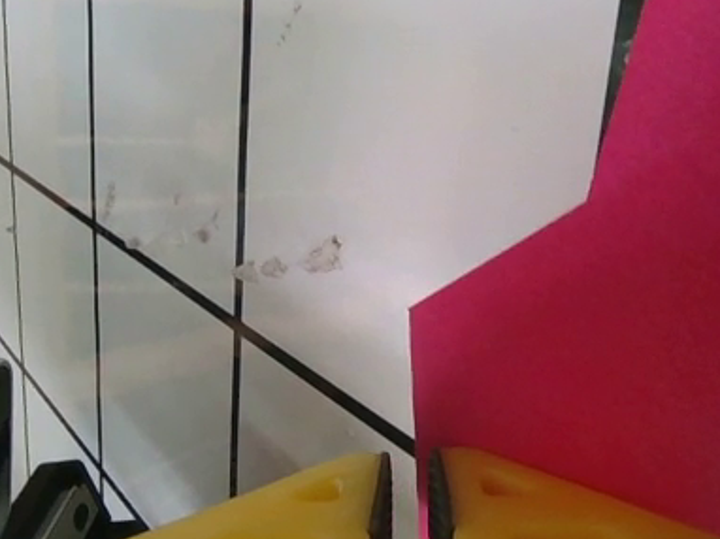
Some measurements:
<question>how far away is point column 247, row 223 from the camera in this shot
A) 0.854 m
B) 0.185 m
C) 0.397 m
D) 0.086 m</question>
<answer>B</answer>
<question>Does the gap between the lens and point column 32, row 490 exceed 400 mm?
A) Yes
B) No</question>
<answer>B</answer>
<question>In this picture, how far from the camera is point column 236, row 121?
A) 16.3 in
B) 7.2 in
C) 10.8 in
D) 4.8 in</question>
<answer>B</answer>
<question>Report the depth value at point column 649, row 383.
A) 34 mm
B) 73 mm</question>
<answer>B</answer>
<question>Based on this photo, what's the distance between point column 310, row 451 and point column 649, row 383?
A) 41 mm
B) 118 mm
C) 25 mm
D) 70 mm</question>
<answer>B</answer>
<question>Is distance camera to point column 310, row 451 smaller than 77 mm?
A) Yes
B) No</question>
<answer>B</answer>
